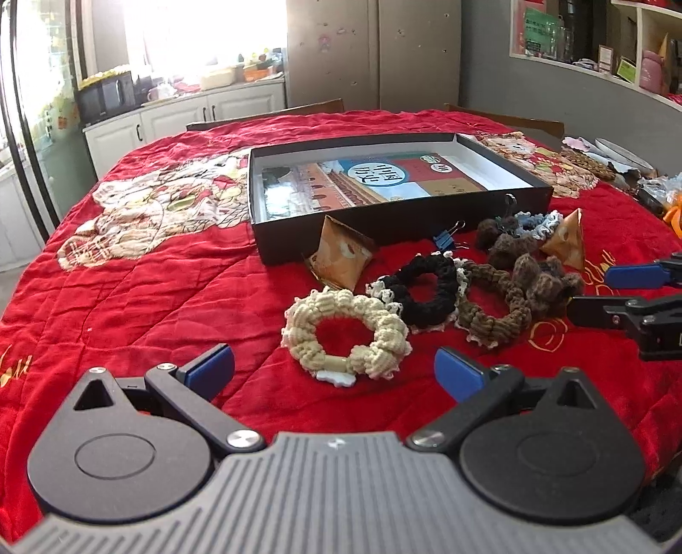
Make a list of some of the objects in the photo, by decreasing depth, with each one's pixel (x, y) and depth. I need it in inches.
- black microwave: [111, 96]; 53.7 in
- wooden chair: [556, 129]; 32.9 in
- wooden chair: [336, 105]; 32.4 in
- blue binder clip: [444, 241]; 10.6 in
- brown scrunchie: [495, 237]; 9.8 in
- light blue scrunchie: [540, 226]; 9.8 in
- black shallow box: [295, 238]; 9.7 in
- black scrunchie: [434, 312]; 7.4 in
- brown scrunchie: [547, 288]; 7.3 in
- brown scrunchie: [489, 331]; 6.8 in
- cream scrunchie: [382, 357]; 6.2 in

